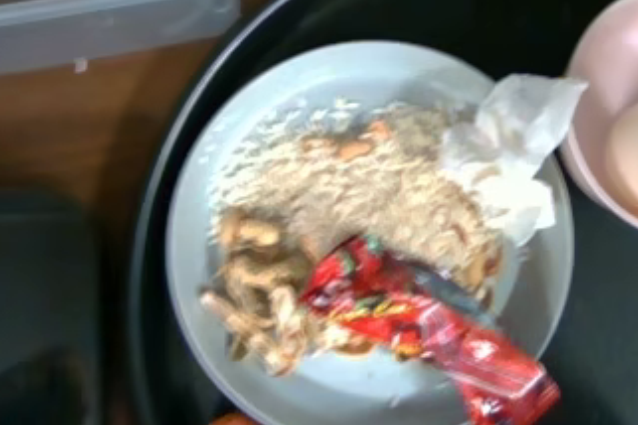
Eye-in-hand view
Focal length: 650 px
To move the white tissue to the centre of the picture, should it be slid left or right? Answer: Left.
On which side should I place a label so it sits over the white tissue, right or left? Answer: Right.
